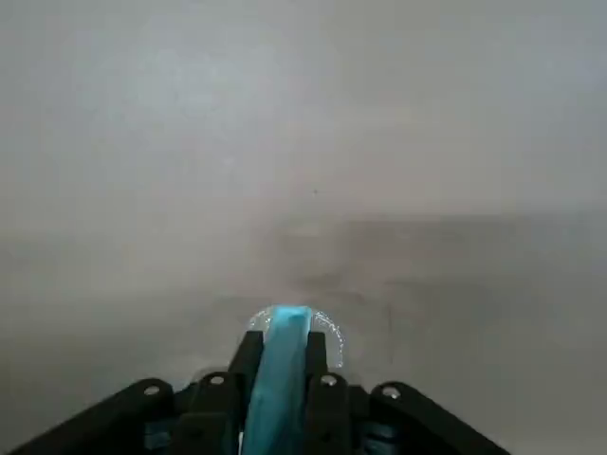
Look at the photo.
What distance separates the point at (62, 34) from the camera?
Around 29.0 cm.

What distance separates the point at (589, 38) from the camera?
Around 27.3 cm.

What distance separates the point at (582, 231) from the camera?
Around 30.4 cm.

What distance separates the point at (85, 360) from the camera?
Around 35.2 cm.

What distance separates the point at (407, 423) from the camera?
Around 9.1 cm.

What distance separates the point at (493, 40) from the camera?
Around 27.6 cm.

